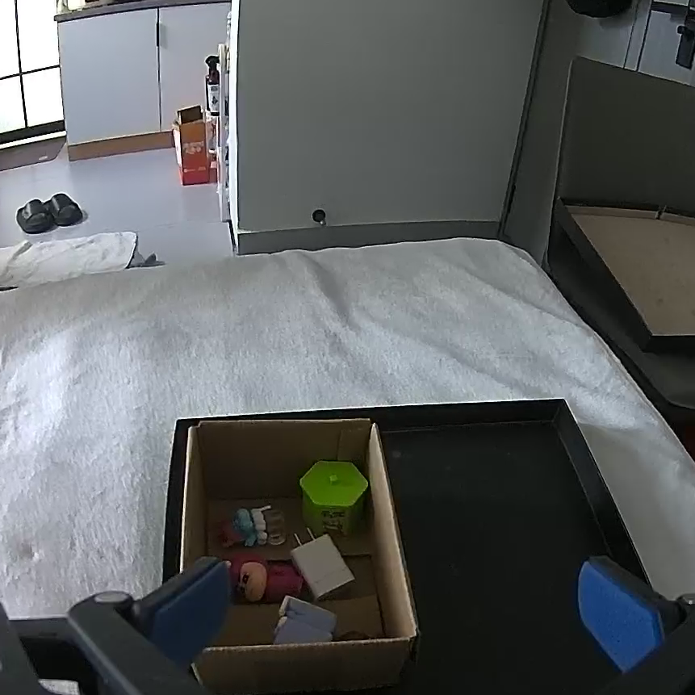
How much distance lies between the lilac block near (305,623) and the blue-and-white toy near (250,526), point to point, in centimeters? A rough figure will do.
I get 11 cm.

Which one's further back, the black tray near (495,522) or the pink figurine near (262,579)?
The black tray.

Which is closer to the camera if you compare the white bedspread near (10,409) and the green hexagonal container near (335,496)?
It looks like the green hexagonal container is nearer.

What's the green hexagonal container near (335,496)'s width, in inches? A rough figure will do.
That'd be about 2 in.

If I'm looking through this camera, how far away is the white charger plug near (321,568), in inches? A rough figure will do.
Estimated at 18 in.

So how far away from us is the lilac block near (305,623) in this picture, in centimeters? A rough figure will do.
The lilac block near (305,623) sits about 39 cm away.

